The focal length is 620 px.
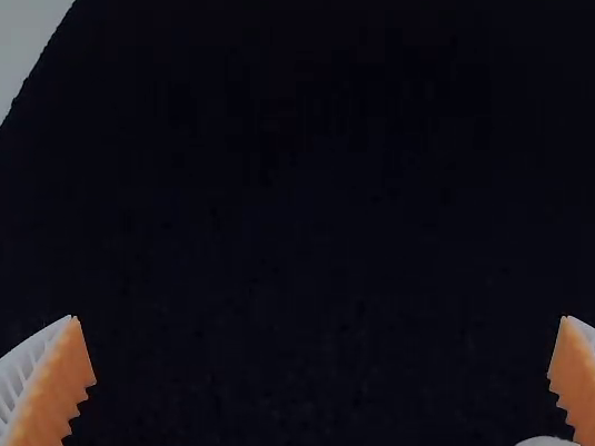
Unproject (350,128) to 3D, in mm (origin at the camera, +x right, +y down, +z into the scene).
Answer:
(35, -62, 397)

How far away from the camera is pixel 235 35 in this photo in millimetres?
454

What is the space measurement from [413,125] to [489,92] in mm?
76

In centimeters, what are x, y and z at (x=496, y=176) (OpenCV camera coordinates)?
(12.8, -3.1, 37.8)

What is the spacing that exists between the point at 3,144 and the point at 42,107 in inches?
1.65

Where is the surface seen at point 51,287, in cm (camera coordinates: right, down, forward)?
(-13.9, 3.6, 31.8)

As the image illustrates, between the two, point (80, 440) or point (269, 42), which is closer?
point (80, 440)

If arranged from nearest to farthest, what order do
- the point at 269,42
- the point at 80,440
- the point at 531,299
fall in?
the point at 80,440, the point at 531,299, the point at 269,42

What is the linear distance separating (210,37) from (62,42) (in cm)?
12.8

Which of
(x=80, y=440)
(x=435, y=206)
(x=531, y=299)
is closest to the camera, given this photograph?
(x=80, y=440)

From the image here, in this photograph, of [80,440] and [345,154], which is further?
[345,154]

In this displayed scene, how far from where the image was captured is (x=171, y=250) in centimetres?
33.5

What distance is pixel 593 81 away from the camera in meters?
0.45

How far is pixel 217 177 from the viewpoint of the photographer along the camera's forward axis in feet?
1.21

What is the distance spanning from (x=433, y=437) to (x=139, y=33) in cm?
36.8

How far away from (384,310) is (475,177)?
0.384 ft

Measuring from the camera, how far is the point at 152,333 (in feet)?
1.00

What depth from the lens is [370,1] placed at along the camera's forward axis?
492 mm

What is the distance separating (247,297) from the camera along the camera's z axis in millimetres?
320

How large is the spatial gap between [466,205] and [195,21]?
0.26 metres

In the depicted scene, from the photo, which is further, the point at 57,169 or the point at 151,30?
the point at 151,30

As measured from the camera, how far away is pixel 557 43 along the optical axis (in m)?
0.48

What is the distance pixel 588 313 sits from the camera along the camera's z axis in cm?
31.9
